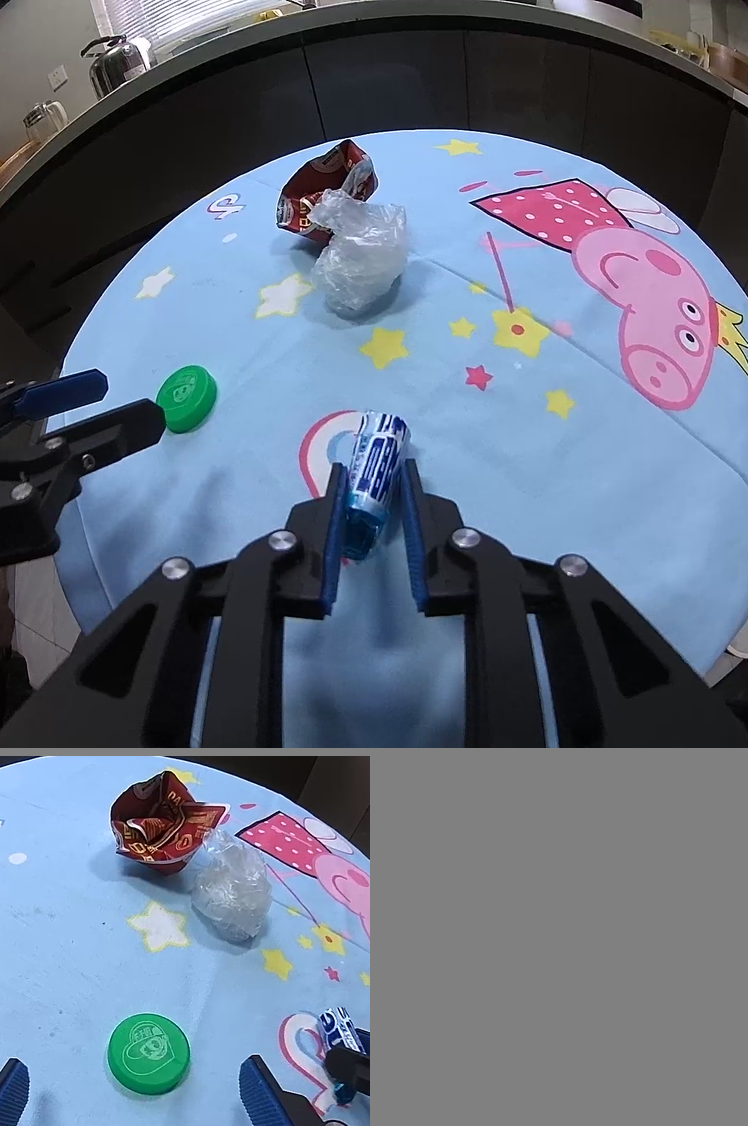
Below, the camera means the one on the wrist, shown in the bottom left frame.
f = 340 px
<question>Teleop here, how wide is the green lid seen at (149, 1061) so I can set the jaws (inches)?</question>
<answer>1.4 in</answer>
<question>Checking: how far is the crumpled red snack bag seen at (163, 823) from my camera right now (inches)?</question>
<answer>9.1 in</answer>
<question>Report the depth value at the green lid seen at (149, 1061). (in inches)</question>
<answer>5.7 in</answer>
